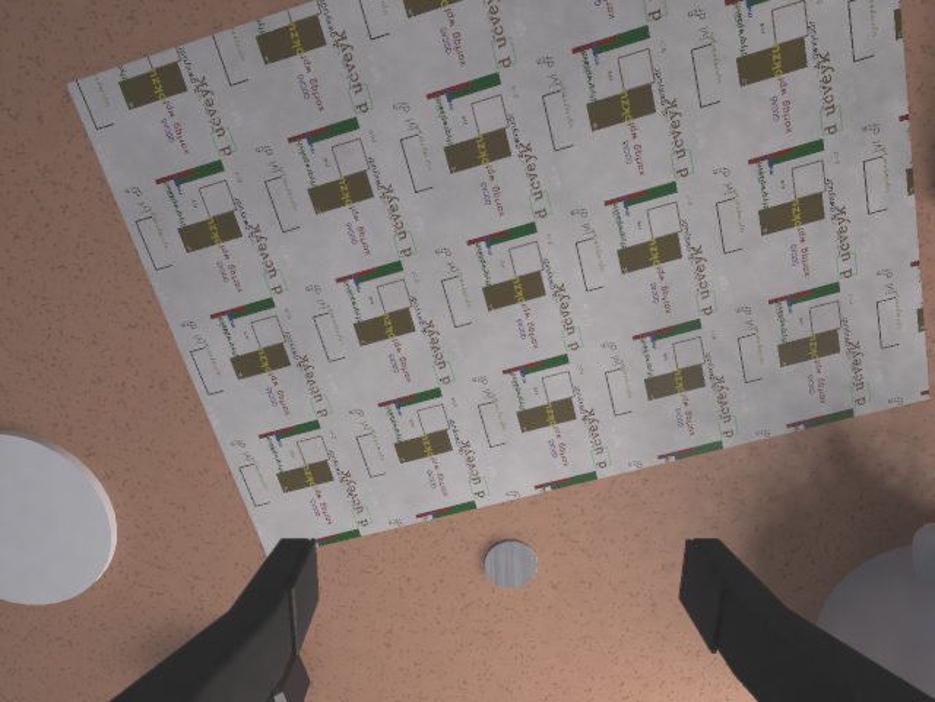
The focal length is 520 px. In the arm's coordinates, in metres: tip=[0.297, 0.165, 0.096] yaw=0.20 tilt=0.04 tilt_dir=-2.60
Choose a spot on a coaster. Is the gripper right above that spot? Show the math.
Coaster: pixel (50, 522)
Where the gripper would land: (489, 393)
Error right in the image: about -0.198 m
Error up in the image: about -0.064 m
Image right, in the arm's axes = (cos(yaw), sin(yaw)) = (cos(0.20), sin(0.20)) = (0.980, 0.199)
Image up, in the arm's axes = (-sin(yaw), cos(yaw)) = (-0.199, 0.980)
Move = error right * image right + error up * image up = -0.198 * (0.980, 0.199) + (-0.064) * (-0.199, 0.980) = (-0.181, -0.102) m
Goal = tip + move = (0.297, 0.165) + (-0.181, -0.102) = (0.116, 0.063) m
Length of the move = sqrt((-0.181)^2 + (-0.102)^2) = 0.208 m
Lined up (within 0.02 m)? 0.208 >= 0.02, so no
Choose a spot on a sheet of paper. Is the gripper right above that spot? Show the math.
Sheet of paper: pixel (519, 239)
Where the gripper would land: (489, 393)
Error right in the image: about 0.010 m
Error up in the image: about 0.064 m
Image right, in the arm's axes = (cos(yaw), sin(yaw)) = (cos(0.20), sin(0.20)) = (0.980, 0.199)
Image up, in the arm's axes = (-sin(yaw), cos(yaw)) = (-0.199, 0.980)
Move = error right * image right + error up * image up = 0.010 * (0.980, 0.199) + 0.064 * (-0.199, 0.980) = (-0.003, 0.065) m
Goal = tip + move = (0.297, 0.165) + (-0.003, 0.065) = (0.294, 0.230) m
Length of the move = sqrt((-0.003)^2 + 0.065^2) = 0.065 m
Lined up (within 0.02 m)? 0.065 >= 0.02, so no
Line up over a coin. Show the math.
Coin: pixel (510, 563)
Where the gripper would land: (489, 393)
Error right in the image: about 0.012 m
Error up in the image: about -0.081 m
Image right, in the arm's axes = (cos(yaw), sin(yaw)) = (cos(0.20), sin(0.20)) = (0.980, 0.199)
Image up, in the arm's axes = (-sin(yaw), cos(yaw)) = (-0.199, 0.980)
Move = error right * image right + error up * image up = 0.012 * (0.980, 0.199) + (-0.081) * (-0.199, 0.980) = (0.028, -0.077) m
Goal = tip + move = (0.297, 0.165) + (0.028, -0.077) = (0.325, 0.088) m
Length of the move = sqrt(0.028^2 + (-0.077)^2) = 0.082 m
Lined up to begin with (within 0.02 m)? 0.082 >= 0.02, so no
